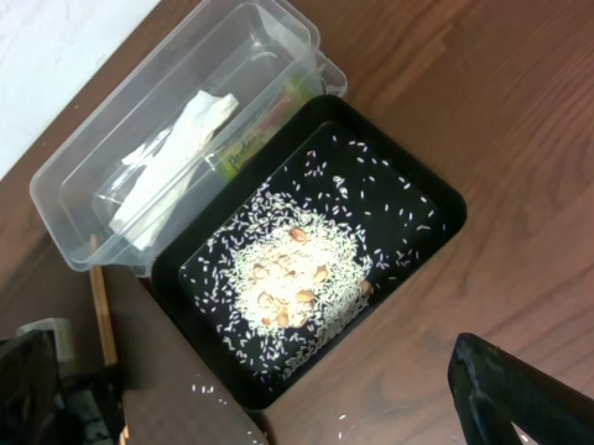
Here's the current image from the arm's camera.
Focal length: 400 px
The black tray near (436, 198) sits 13.1 inches from the gripper's fingertips.
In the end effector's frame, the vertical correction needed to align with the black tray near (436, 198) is 2.5 inches down.
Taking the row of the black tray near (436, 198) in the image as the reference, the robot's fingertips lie below it.
